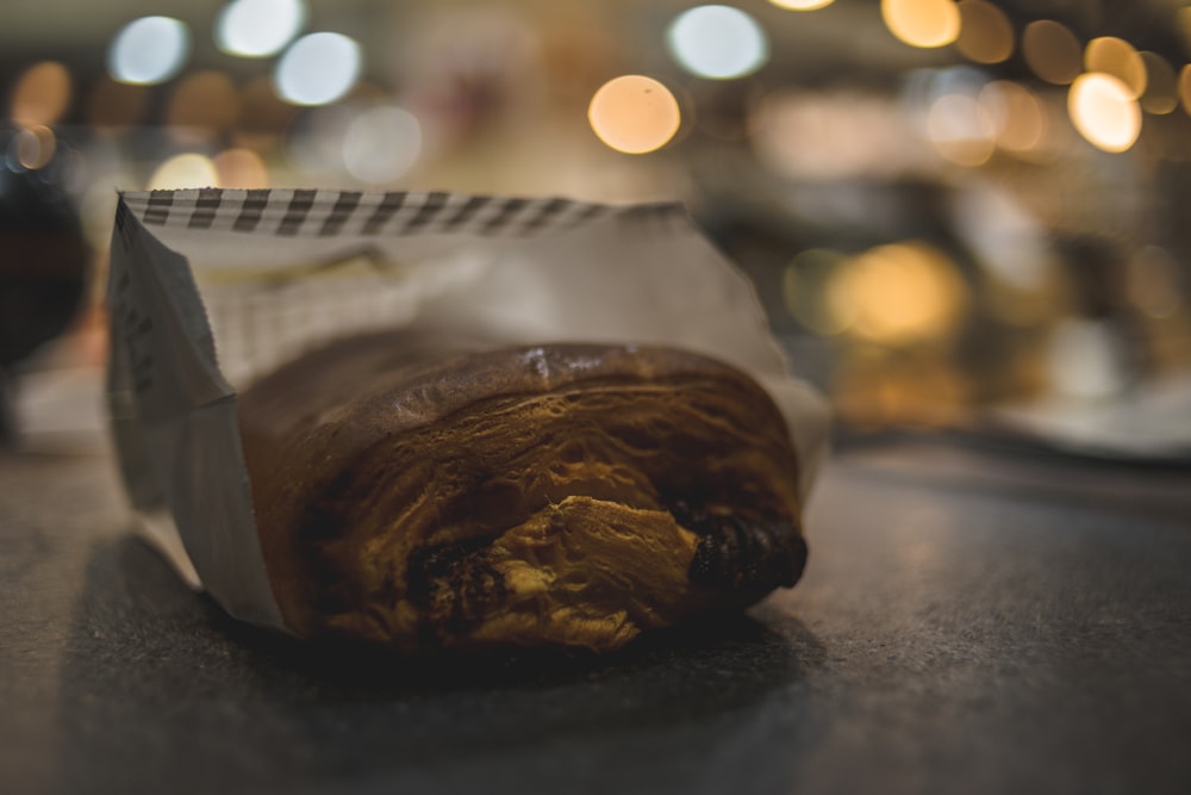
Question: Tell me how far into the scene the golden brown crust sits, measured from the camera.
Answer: I'd say 9.5 in.

